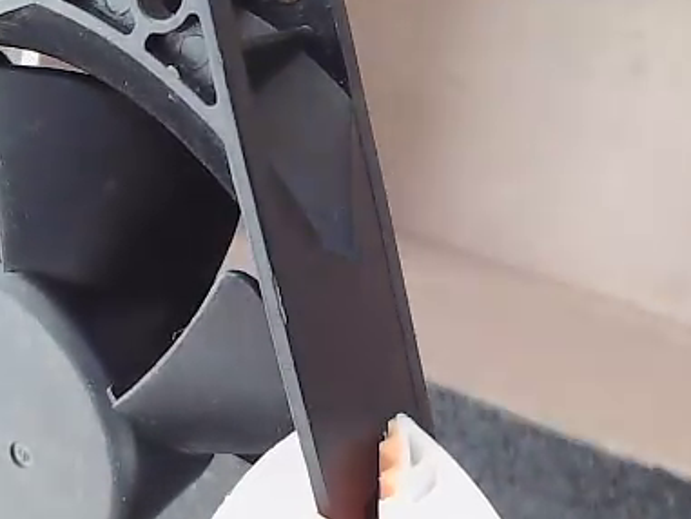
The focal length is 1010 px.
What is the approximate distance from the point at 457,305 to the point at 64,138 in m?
0.100

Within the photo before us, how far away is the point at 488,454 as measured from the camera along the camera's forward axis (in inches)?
10.14

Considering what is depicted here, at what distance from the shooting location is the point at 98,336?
0.145 metres

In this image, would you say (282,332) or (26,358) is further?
(26,358)

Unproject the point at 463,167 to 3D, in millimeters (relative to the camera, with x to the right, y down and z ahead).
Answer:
(30, -23, 250)

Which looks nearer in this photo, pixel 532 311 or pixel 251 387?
pixel 251 387

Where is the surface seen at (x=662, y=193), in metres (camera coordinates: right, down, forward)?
(0.074, -0.016, 0.224)

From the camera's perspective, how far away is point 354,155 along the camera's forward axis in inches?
5.76

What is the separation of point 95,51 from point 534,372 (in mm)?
97

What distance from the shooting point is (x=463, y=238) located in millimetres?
252

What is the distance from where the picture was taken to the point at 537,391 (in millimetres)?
169

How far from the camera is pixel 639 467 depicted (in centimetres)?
23.7

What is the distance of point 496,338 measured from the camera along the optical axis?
0.641 feet

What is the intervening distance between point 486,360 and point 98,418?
7.4cm

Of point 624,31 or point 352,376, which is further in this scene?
point 624,31

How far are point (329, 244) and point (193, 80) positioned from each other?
2.9 cm

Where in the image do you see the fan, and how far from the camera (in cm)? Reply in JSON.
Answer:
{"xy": [26, 374], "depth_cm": 14.5}

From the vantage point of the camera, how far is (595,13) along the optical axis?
228 millimetres
